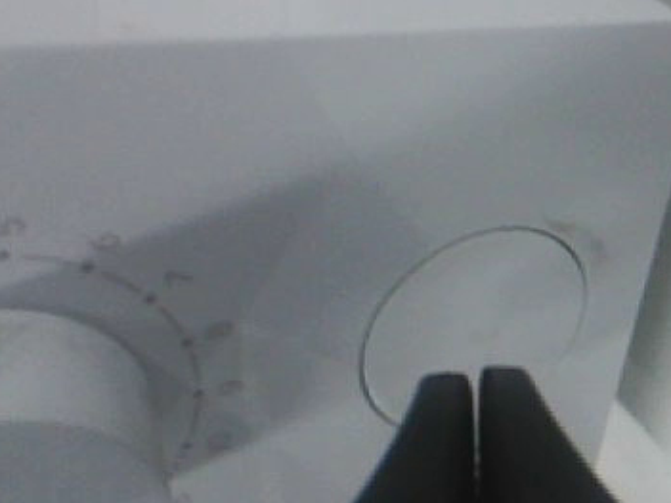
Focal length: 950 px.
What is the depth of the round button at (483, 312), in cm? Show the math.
Physical size ≈ 3.4 cm
Endpoints: (362, 351), (583, 281)
Size in pixels = √((583 - 362)² + (351 - 281)²) = 232 px
Depth = focal length × physical size / size in pixels = 950 × 3.4 / 232 = 13.9 cm
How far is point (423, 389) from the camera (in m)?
0.112
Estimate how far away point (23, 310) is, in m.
0.101
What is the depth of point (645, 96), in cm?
12.8
